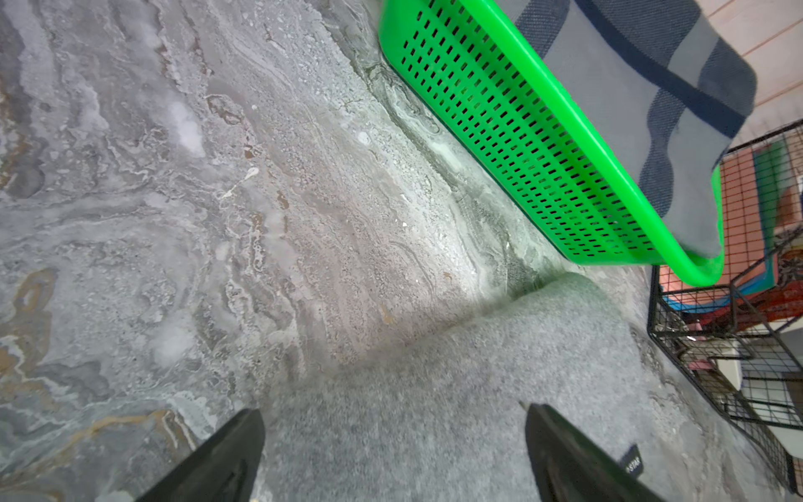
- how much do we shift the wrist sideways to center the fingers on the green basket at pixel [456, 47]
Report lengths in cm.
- Right: 4.2 cm.
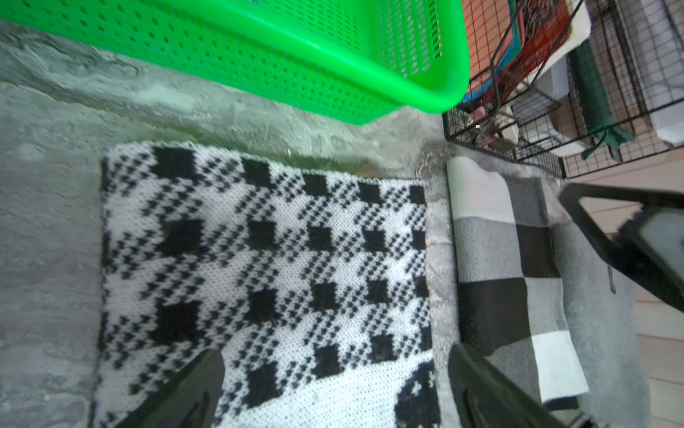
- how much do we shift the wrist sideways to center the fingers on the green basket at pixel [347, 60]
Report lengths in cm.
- Right: 0.6 cm.
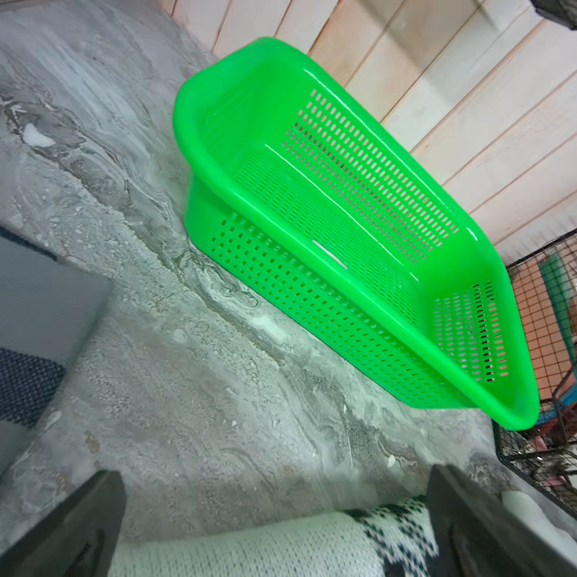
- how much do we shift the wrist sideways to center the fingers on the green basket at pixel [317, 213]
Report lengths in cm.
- Right: 5.1 cm.
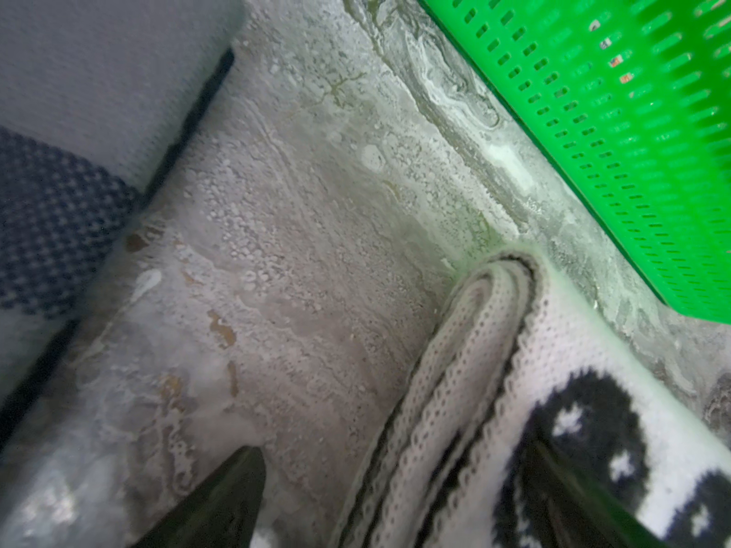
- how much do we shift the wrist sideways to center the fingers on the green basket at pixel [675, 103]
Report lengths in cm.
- Right: 10.0 cm.
